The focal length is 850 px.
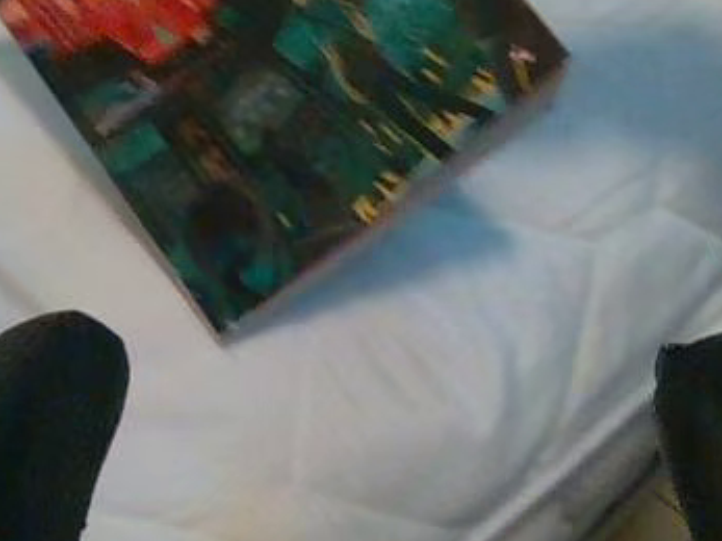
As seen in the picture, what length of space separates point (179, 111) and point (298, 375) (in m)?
0.099

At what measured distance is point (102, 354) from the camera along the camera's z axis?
0.098 m

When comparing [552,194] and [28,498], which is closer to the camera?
[28,498]

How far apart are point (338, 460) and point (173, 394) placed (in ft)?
0.189

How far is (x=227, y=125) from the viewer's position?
283 mm

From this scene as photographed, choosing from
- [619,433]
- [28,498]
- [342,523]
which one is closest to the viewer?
[28,498]

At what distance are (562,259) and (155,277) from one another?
153mm

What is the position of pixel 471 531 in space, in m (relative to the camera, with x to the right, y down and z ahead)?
(0.039, 0.093, 0.298)

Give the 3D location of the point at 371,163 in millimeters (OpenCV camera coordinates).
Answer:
(3, -33, 267)

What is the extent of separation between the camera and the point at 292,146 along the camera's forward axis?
27.6 centimetres

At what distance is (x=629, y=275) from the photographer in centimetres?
34.1

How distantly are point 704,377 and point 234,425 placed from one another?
19.5 cm

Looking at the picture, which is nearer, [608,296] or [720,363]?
[720,363]

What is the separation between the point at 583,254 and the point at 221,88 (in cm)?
15.1

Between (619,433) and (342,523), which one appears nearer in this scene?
(342,523)

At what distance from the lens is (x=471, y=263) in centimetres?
31.3

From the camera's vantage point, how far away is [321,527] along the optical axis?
0.260 m

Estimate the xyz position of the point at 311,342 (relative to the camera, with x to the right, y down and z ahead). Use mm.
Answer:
(-17, 25, 286)

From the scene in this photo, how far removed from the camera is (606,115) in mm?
360

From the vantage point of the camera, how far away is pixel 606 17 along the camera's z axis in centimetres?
38.9

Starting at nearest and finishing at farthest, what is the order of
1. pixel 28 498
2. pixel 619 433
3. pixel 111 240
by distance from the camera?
pixel 28 498 < pixel 111 240 < pixel 619 433

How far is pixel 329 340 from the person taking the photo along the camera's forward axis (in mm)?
288
